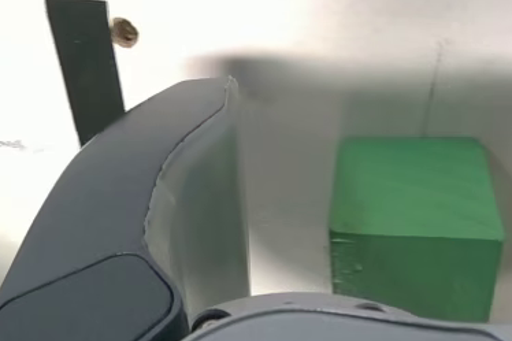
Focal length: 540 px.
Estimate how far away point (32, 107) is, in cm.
18.0
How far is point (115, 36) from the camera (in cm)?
15.7
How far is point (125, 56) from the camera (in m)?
0.160
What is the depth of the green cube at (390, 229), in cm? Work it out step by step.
Actual size ≈ 4.0 cm
Edges: (329, 229), (504, 229)
Size in pixels = 504 − 329 = 175 px
Depth = focal length × actual size ÷ size in pixels = 540 × 4.0 ÷ 175 = 12.3 cm
